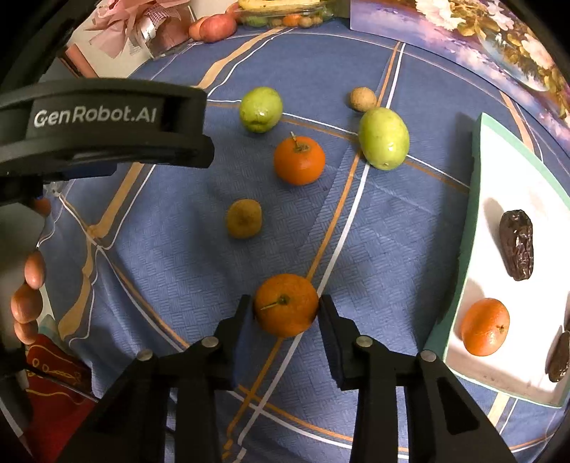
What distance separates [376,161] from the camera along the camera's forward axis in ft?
0.44

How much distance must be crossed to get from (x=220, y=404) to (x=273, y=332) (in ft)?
0.24

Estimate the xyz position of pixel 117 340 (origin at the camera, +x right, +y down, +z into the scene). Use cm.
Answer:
(-15.0, 8.6, 13.9)

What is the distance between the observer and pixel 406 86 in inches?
6.61

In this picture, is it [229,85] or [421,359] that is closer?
[421,359]

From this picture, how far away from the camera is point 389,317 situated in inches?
4.74

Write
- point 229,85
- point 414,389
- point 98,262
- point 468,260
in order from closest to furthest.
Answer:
point 414,389 < point 468,260 < point 98,262 < point 229,85

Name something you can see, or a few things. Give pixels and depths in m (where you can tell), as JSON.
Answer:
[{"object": "white tray", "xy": [499, 199]}, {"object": "green fruits", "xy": [384, 139], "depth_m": 0.123}]

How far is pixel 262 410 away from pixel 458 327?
0.470 feet

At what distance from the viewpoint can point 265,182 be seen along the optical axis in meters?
0.16

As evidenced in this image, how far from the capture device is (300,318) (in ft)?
0.35

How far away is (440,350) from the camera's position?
3.41 inches

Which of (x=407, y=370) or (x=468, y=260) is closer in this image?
(x=407, y=370)

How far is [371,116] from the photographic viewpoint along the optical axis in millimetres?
127

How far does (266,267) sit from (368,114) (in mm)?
132

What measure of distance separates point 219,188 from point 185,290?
84 millimetres

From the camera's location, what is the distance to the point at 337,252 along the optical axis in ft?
0.45

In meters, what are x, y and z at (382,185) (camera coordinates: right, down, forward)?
(0.073, -0.043, 0.145)
